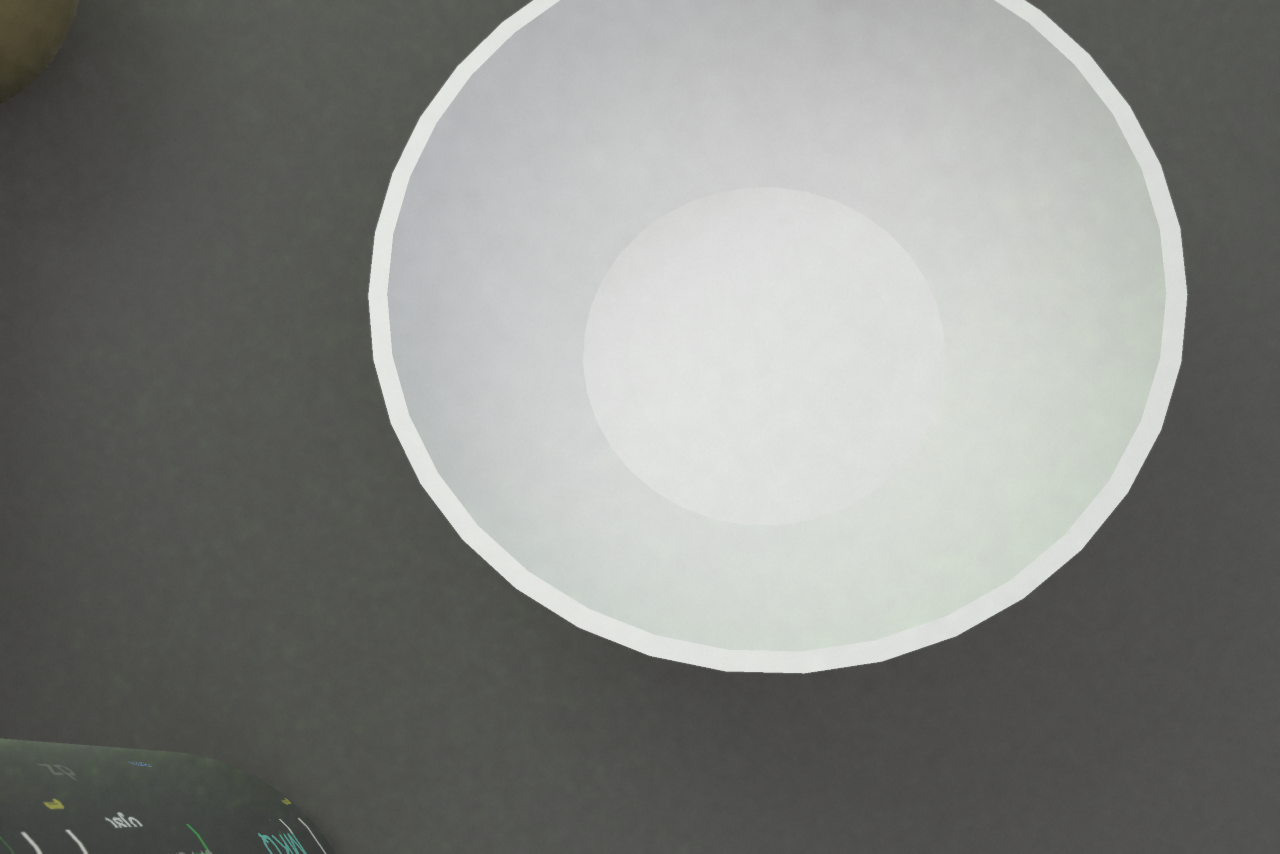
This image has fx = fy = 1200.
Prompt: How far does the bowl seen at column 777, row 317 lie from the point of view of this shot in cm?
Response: Roughly 22.4 cm.

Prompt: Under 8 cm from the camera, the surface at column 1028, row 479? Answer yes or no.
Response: No.

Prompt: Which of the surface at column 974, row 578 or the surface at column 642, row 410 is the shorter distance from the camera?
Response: The surface at column 974, row 578.

